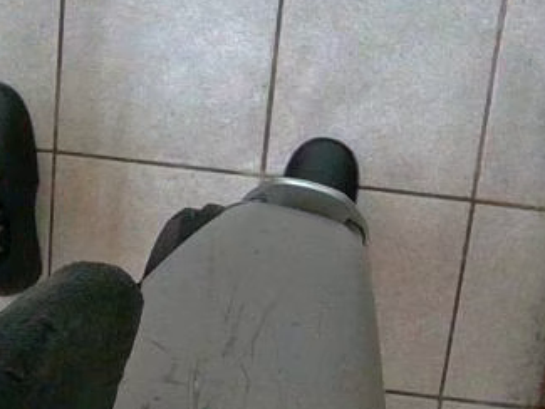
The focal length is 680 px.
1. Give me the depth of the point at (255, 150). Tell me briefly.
The point at (255, 150) lies at roughly 24.3 inches from the camera.
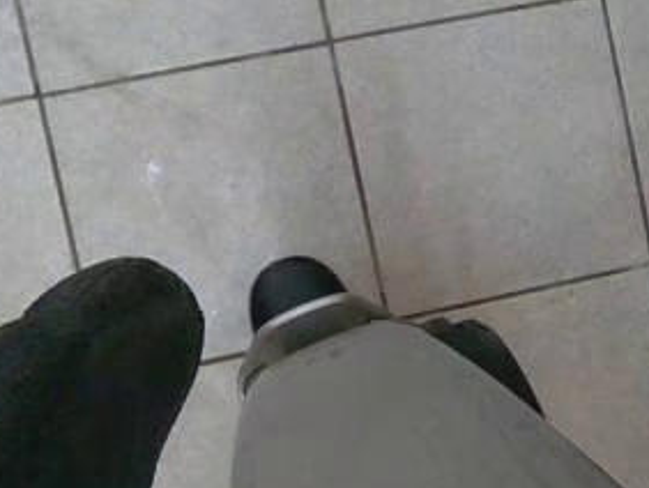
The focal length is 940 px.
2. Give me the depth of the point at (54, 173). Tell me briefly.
The point at (54, 173) lies at roughly 25.0 inches from the camera.
